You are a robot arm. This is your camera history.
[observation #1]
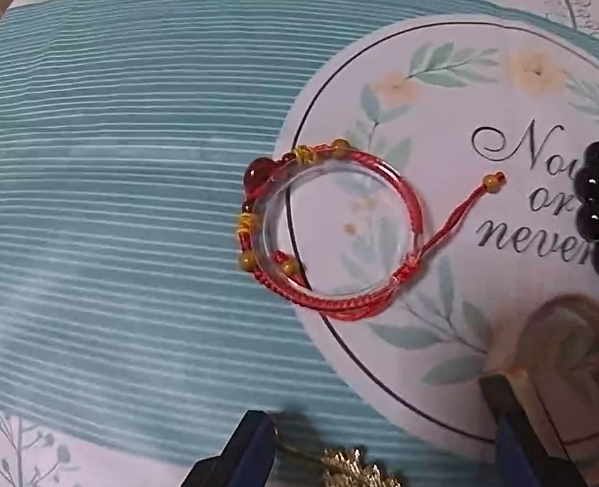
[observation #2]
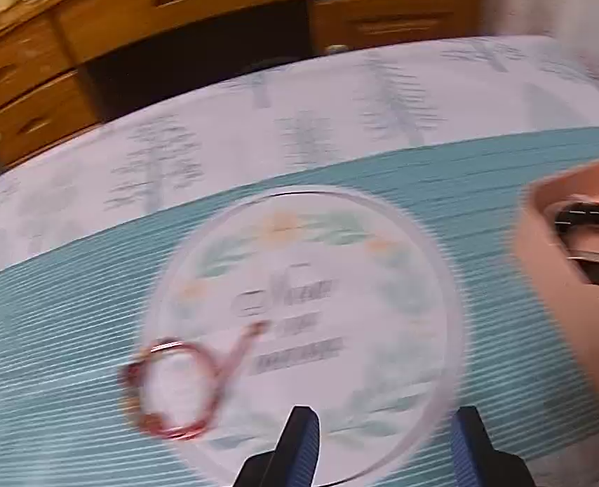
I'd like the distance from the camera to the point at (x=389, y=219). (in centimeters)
Approximately 28.1 cm.
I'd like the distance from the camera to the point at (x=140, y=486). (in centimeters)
21.2 cm.
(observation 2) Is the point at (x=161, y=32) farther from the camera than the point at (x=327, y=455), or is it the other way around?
Looks like the point at (x=161, y=32).
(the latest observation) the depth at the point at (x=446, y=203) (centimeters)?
Around 28.1 cm.
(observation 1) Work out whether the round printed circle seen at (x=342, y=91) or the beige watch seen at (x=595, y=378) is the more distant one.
The round printed circle is farther.
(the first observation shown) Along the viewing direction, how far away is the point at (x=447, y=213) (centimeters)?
The camera is 14.9 cm from the point at (x=447, y=213).
